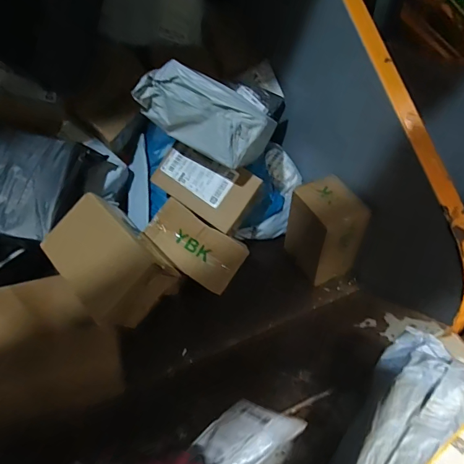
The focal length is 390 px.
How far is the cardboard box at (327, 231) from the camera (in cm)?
75.9
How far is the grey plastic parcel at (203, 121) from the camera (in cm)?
61.0
